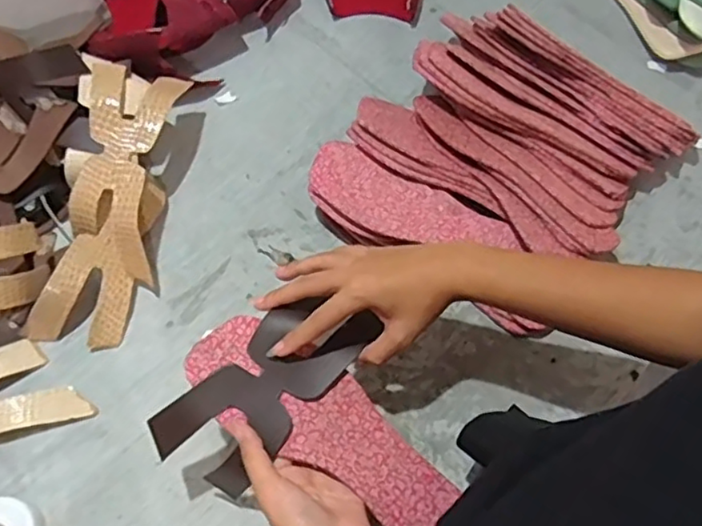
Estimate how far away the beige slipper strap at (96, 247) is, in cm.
59.3
